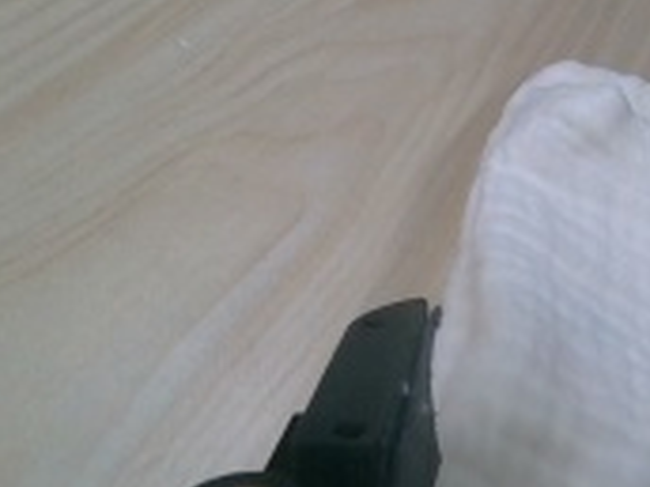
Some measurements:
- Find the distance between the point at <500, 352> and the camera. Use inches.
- 5.6 in or so.
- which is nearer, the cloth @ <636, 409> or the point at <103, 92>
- It's the cloth @ <636, 409>.
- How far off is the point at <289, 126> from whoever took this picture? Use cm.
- Somewhere near 19.3 cm.
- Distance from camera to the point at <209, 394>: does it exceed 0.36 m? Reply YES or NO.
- NO.
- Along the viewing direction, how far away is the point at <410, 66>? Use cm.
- 21.0 cm or so.
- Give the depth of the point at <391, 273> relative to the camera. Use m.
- The point at <391, 273> sits about 0.173 m away.
